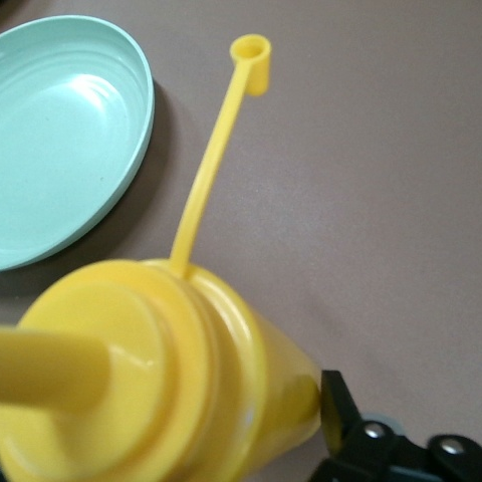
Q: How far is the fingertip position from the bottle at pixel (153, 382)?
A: 4.4 in
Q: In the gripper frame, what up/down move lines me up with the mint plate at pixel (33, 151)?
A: up 4.4 in
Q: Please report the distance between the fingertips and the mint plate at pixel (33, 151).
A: 9.0 in
